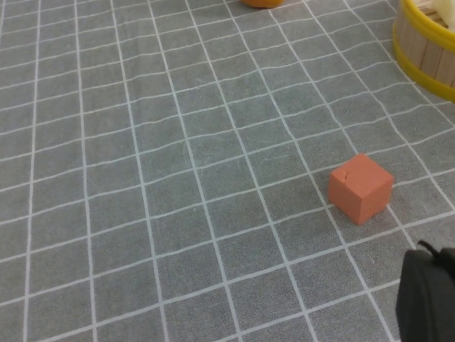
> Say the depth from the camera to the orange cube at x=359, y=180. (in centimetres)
around 34.0 centimetres
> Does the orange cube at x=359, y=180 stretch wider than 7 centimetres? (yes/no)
no
